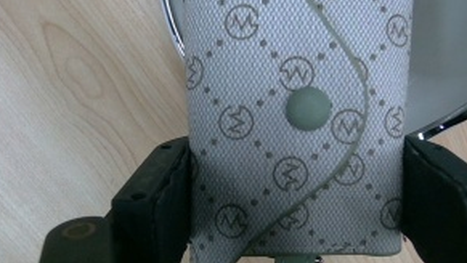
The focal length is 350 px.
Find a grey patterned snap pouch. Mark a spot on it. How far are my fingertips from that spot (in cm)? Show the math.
Where the fingertips would meet: at (295, 158), depth ≈ 11.2 cm
Grey patterned snap pouch: at (292, 97), depth ≈ 7.6 cm
Forward = object depth - fingertip depth = 7.6 - 11.2 = -3.6 cm
Right of the fingertips ≈ -0.3 cm
Down from the fingertips ≈ -1.5 cm
Straight-line distance = √(forward² + right² + down²) = √((-3.6)² + (-0.3)² + (-1.5)²) = 3.9 cm
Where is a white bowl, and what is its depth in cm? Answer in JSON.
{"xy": [466, 34], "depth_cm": 12.8}
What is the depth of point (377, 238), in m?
0.081
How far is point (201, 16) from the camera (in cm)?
7.6
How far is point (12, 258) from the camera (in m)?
0.198
